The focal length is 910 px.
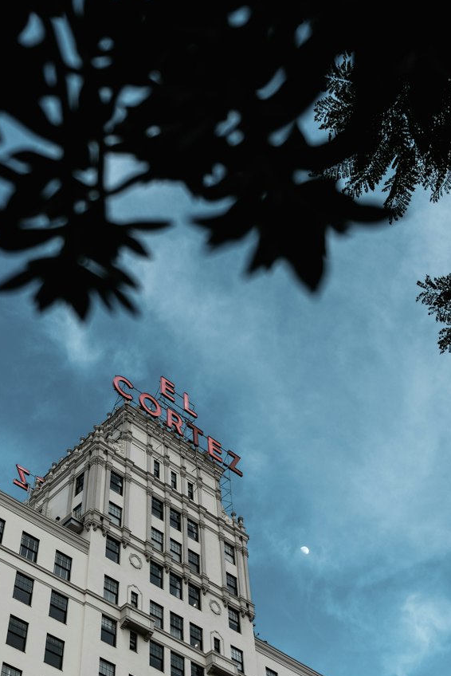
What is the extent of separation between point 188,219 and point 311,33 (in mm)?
1241

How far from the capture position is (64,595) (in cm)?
5171

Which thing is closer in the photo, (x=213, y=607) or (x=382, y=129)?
(x=382, y=129)

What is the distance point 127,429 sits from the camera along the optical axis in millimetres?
67191

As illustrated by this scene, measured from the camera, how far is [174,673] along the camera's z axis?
54.0 meters

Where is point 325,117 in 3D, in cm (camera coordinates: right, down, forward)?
(126, -279, 1217)

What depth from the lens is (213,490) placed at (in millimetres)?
71151

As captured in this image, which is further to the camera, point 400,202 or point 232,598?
point 232,598

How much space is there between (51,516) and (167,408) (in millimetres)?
15658

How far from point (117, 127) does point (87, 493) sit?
57675 millimetres

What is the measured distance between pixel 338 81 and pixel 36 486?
2401 inches

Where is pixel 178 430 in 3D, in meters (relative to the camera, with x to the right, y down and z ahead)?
(-3.81, 7.57, 73.71)

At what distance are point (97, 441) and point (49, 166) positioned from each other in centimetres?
6009

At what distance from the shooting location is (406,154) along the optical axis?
11.7 m

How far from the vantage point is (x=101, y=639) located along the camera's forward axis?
168ft

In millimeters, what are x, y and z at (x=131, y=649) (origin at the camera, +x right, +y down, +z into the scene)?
(-5607, 18557, 52568)

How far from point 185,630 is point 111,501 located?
32.6 ft

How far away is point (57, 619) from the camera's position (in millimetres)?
50085

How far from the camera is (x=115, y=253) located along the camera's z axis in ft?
13.8

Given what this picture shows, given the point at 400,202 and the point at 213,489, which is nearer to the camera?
the point at 400,202

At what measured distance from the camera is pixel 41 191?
13.5 feet
